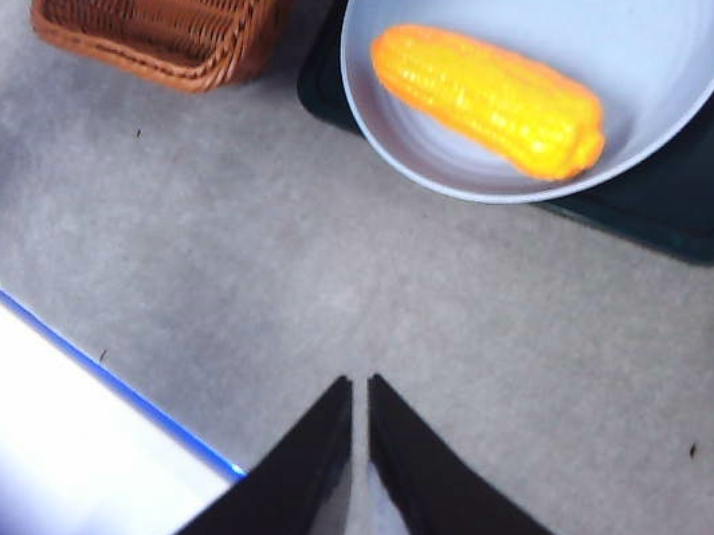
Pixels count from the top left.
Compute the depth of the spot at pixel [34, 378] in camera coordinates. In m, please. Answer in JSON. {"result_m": 0.43}
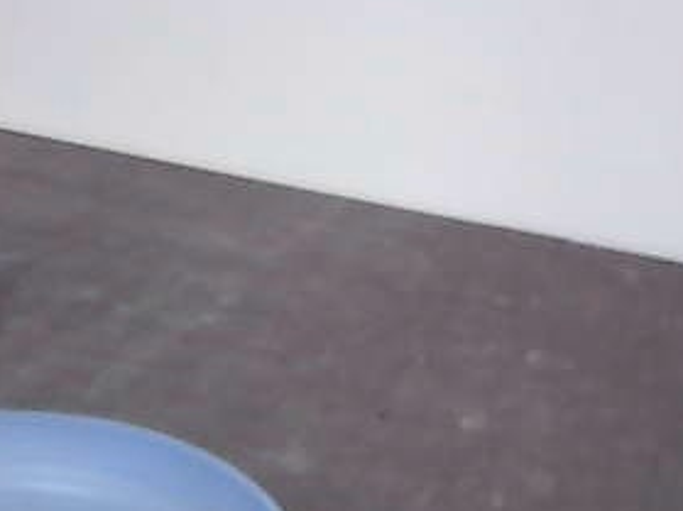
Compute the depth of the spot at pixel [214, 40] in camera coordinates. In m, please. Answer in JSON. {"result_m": 0.78}
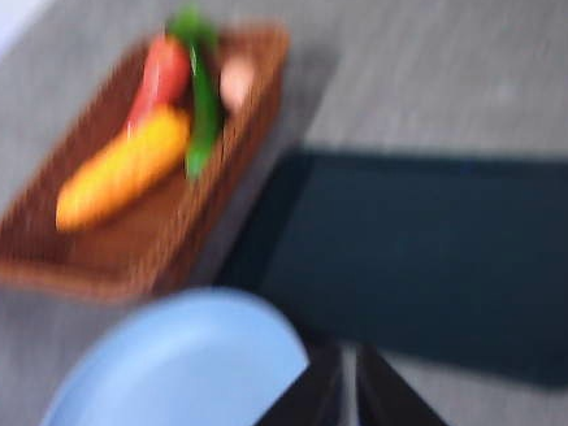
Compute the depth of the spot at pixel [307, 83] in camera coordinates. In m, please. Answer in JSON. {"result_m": 0.56}
